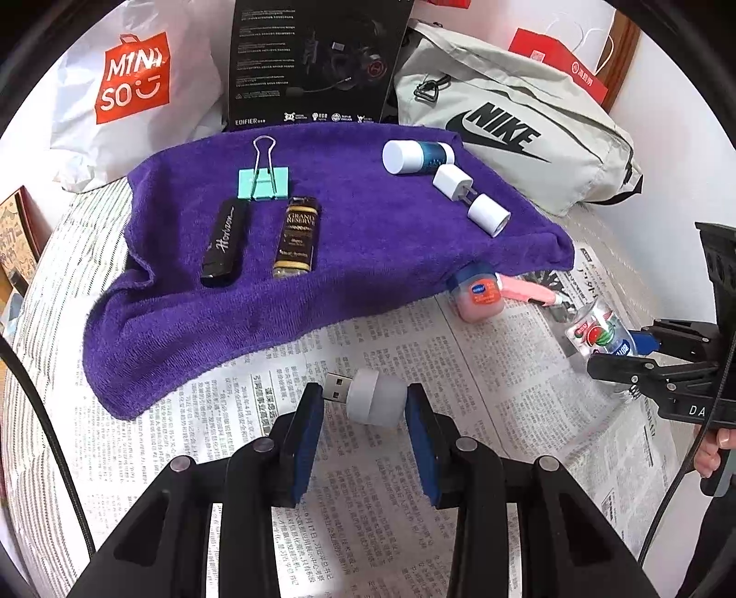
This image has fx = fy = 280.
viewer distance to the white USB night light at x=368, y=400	107 millimetres
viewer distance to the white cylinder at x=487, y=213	219 millimetres
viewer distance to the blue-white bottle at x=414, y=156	241 millimetres
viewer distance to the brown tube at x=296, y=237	173 millimetres
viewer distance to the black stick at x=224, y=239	160 millimetres
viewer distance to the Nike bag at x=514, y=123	258 millimetres
